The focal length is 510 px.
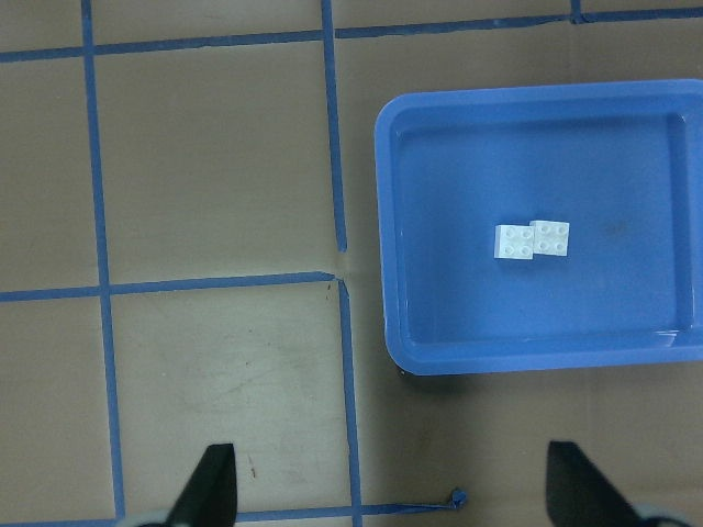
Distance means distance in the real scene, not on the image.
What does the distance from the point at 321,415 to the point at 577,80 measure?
42.5 cm

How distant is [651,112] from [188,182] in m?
0.469

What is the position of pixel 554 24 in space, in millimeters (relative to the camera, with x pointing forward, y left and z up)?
(507, -198, 238)

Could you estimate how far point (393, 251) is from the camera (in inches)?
18.99

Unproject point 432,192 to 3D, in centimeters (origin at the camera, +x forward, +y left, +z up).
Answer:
(51.1, -7.6, 7.0)

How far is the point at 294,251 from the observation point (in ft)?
1.695

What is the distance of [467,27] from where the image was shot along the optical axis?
50.9 cm

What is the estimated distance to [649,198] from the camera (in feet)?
1.664

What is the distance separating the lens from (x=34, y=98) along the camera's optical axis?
51.8 cm

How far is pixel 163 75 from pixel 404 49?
0.246 m

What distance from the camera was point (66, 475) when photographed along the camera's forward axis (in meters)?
0.524

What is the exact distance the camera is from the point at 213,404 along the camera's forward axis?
1.709 feet

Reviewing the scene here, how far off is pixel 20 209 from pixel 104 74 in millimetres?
164

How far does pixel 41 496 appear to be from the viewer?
52.5 centimetres
